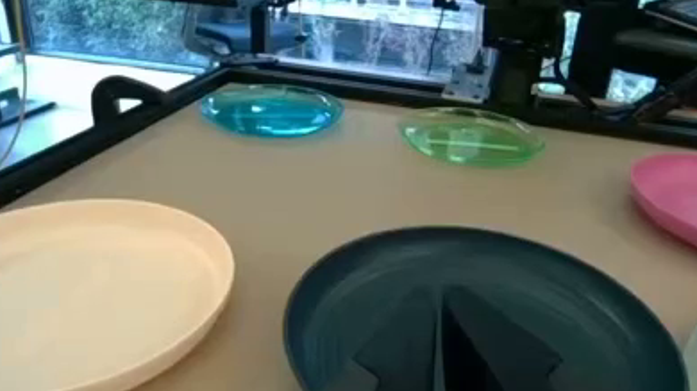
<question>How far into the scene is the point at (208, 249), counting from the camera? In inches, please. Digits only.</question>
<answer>14.6</answer>
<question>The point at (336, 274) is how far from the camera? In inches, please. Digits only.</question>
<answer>13.1</answer>
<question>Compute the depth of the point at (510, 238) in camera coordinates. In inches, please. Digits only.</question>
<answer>14.3</answer>
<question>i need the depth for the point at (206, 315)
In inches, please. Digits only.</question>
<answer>12.5</answer>
